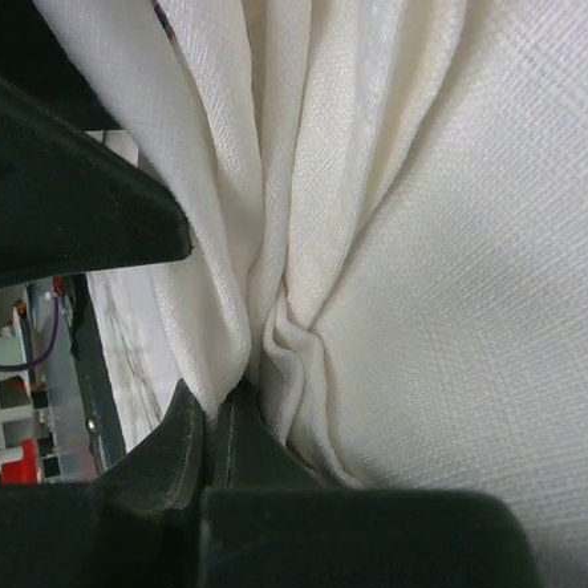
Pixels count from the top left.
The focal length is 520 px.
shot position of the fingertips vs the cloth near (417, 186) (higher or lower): Lower.
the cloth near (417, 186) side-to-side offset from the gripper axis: 1.4 in to the right.
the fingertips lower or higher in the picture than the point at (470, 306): Lower.
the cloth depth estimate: 3.5 in.
